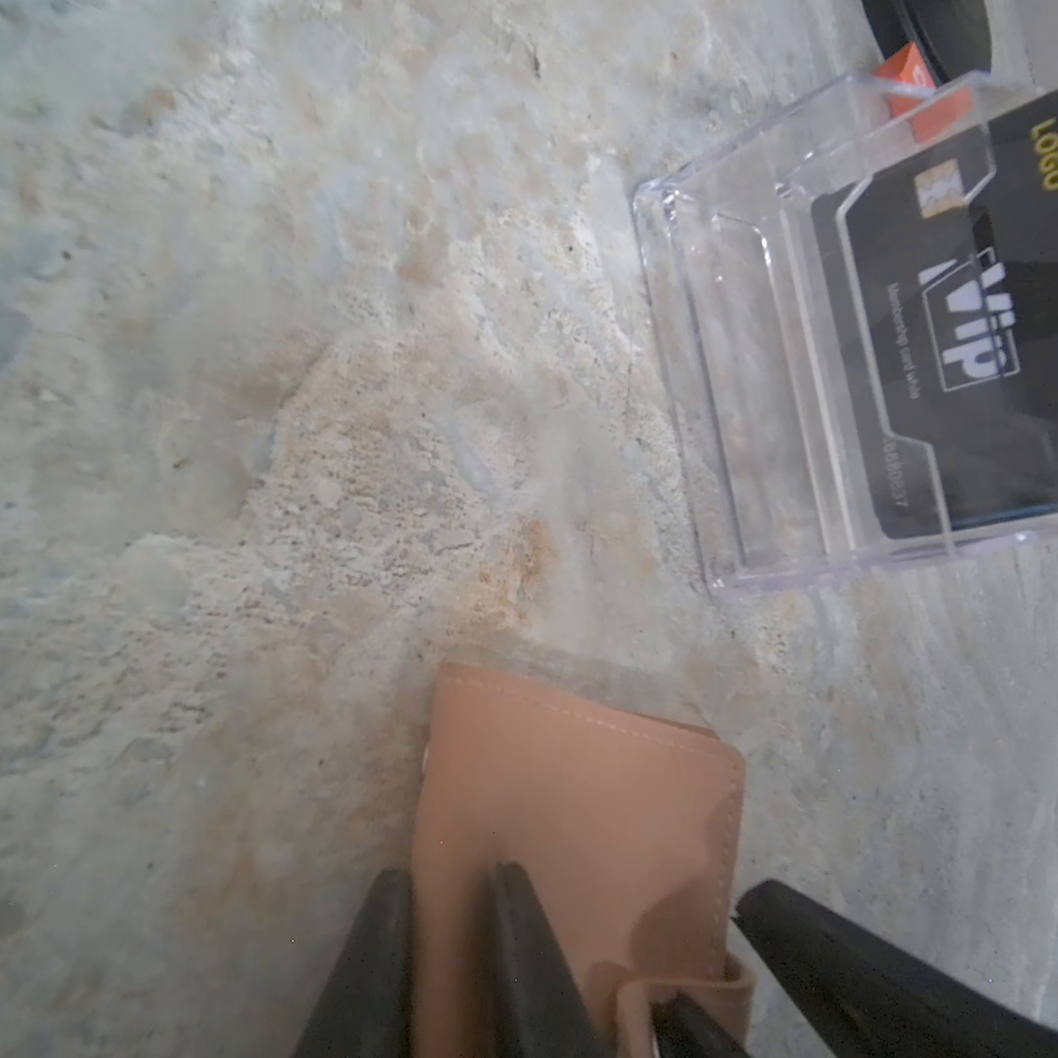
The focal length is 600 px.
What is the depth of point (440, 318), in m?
0.12
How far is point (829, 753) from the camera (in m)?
0.17
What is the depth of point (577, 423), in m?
0.13
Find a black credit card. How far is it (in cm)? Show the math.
Position in the image: (985, 263)
Endpoints: (949, 136), (1038, 512)
Apparent size = √((1038 − 949)² + (512 − 136)²) = 386 px
Real size ≈ 8.8 cm
Depth = focal length × real size ÷ apparent size = 600 × 8.8 ÷ 386 = 13.7 cm
